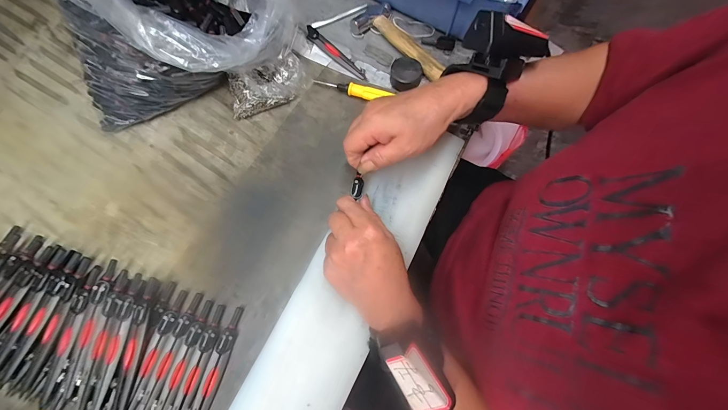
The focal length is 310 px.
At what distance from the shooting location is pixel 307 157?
0.37 meters

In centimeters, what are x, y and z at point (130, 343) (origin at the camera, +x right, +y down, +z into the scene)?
(-22.0, 13.0, 29.2)

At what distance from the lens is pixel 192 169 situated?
1.189ft

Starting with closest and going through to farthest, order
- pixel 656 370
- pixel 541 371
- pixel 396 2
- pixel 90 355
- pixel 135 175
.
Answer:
pixel 656 370 → pixel 541 371 → pixel 90 355 → pixel 135 175 → pixel 396 2

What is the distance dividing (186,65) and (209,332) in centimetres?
26.3

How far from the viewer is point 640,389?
0.502 ft

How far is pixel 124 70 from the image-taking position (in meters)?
0.33

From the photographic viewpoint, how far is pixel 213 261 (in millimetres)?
336

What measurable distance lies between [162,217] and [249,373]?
19.4 cm

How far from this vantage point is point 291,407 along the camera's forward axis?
0.947ft

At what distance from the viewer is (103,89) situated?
0.34 meters

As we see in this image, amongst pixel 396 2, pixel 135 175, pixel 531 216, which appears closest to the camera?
pixel 531 216

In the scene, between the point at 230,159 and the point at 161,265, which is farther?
the point at 230,159

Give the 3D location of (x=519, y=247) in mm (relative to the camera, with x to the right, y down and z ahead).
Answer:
(125, 34, 249)

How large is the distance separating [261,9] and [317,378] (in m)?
0.39

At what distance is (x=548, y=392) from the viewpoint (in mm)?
192

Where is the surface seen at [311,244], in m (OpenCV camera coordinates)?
(-0.057, 0.043, 0.338)

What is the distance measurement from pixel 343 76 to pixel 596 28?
1.40m

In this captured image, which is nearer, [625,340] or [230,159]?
[625,340]

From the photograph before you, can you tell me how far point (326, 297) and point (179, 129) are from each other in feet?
0.88

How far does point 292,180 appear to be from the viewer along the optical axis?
36.2 centimetres

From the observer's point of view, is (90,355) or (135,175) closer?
(90,355)

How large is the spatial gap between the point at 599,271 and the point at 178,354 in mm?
358
